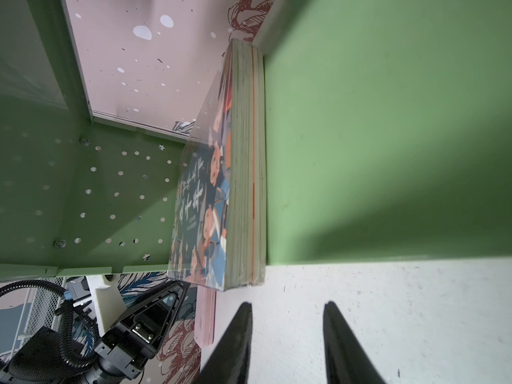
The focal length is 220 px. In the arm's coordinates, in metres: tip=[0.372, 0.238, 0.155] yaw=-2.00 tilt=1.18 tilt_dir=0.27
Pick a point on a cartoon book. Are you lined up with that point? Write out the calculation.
Cartoon book: at (244, 166)
Spot straight below the gripper: (437, 291)
Offset right in the picture ~ -0.036 m
Offset up in the picture ~ 0.076 m
Picture right, in the arm's axes = (cos(yaw), sin(yaw)) = (cos(-2.00), sin(-2.00)) = (-0.416, -0.909)
Picture up, in the arm's axes = (-sin(yaw), cos(yaw)) = (0.909, -0.416)
Move = offset right * picture right + offset up * picture up = -0.036 * (-0.416, -0.909) + 0.076 * (0.909, -0.416) = (0.084, 0.001) m
Target = tip + move = (0.372, 0.238) + (0.084, 0.001) = (0.456, 0.239) m
Length of the move = sqrt(0.084**2 + 0.001**2) = 0.084 m
Lined up (within 0.02 m)? 0.084 >= 0.02, so no
